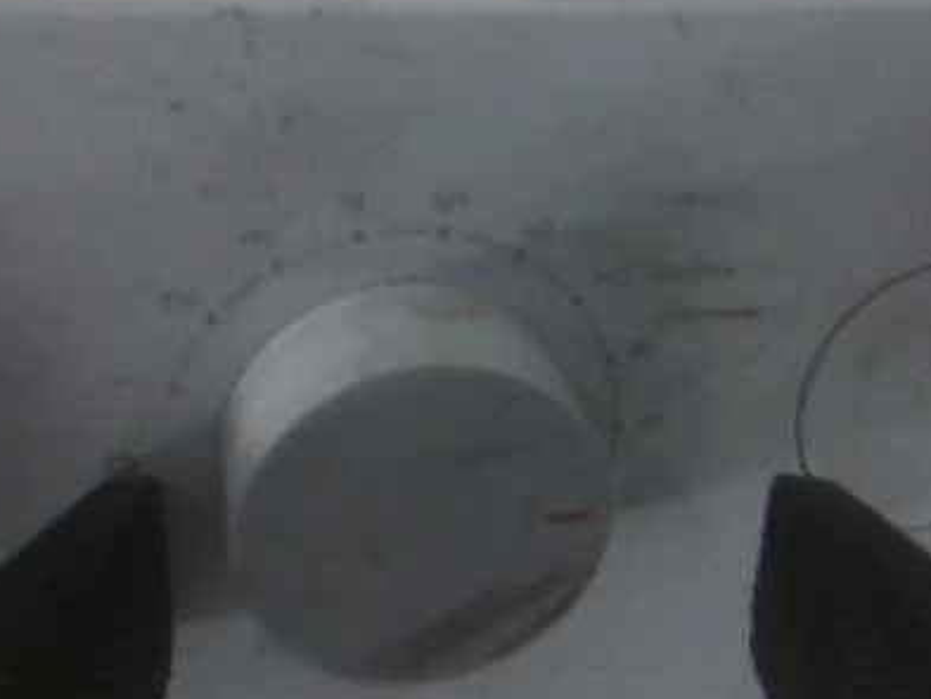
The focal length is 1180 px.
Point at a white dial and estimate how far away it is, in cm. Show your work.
Position in the image: (415, 477)
Opposite edges: (418, 283), (418, 676)
Apparent size = 676 - 283 = 393 px
Actual size ≈ 3.9 cm
Distance from the camera = focal length * actual size / apparent size = 1180 * 3.9 / 393 = 11.7 cm
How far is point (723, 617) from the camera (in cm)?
14.2
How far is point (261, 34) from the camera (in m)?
0.11
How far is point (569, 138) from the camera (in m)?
0.12
